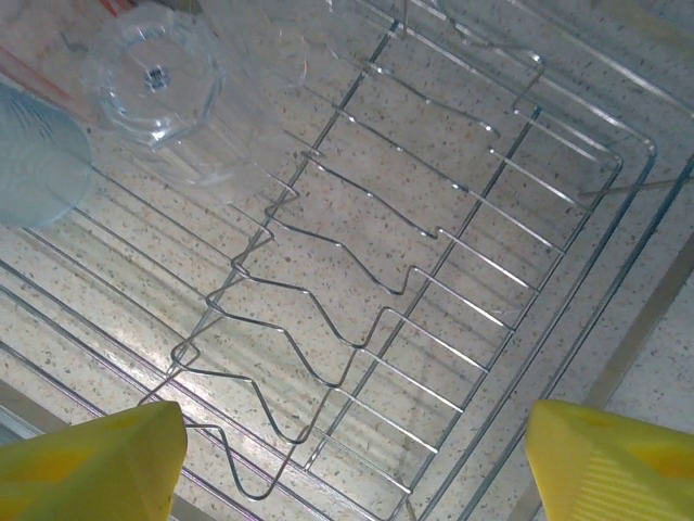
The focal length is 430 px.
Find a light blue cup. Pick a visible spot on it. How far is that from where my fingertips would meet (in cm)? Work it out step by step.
Where the fingertips would meet: pixel (354, 422), depth ≈ 9.3 cm
Light blue cup: pixel (33, 163), depth ≈ 23.7 cm
Ahead = object depth - fingertip depth = 23.7 - 9.3 = 14.4 cm
Right of the fingertips ≈ -18.0 cm
Down from the fingertips ≈ -9.2 cm
Straight-line distance = √(ahead² + right² + down²) = √(14.4² + (-18.0)² + (-9.2)²) = 24.8 cm
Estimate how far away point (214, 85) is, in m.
0.191
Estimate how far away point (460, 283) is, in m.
0.296
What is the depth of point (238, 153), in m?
0.229
